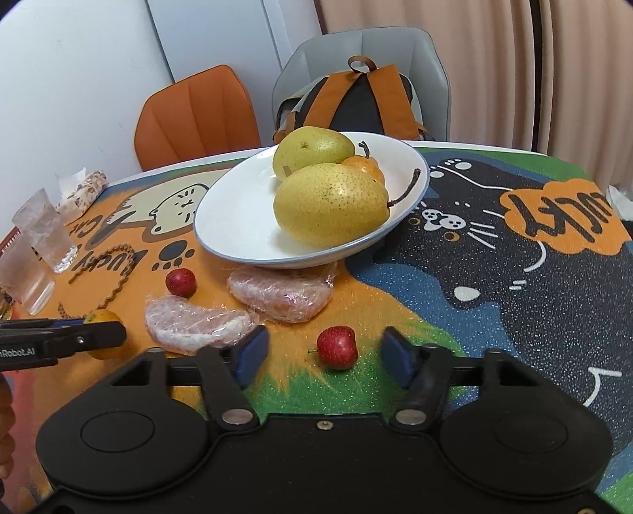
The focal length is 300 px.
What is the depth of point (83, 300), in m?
0.265
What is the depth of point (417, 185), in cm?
20.8
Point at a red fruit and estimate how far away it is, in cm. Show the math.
Position in the image: (337, 350)
Edge pixels: (317, 351), (355, 345)
Size in pixels = √((355 − 317)² + (351 − 345)²) = 38 px
True size ≈ 2.0 cm
Distance from the camera = focal length × true size ÷ size in pixels = 300 × 2.0 ÷ 38 = 15.8 cm
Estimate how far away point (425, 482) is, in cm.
3.8
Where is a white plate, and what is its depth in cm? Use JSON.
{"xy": [236, 225], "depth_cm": 25.9}
